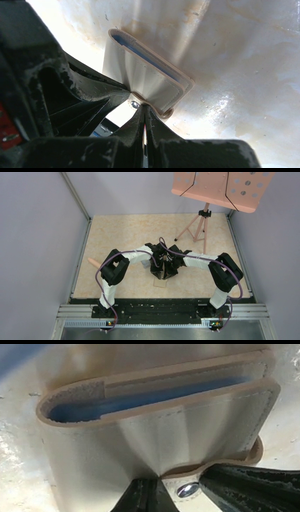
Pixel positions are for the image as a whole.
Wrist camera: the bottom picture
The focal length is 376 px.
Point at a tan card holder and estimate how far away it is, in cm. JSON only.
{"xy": [163, 416], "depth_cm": 11.1}
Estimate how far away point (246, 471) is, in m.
0.129
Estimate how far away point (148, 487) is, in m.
0.128
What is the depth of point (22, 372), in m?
0.103
